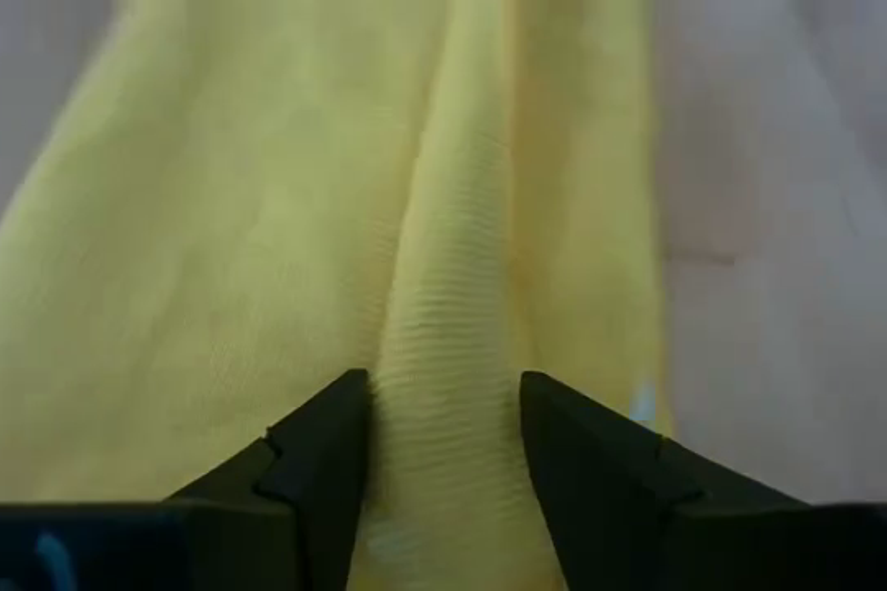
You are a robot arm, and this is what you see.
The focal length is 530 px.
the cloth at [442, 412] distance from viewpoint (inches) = 4.2
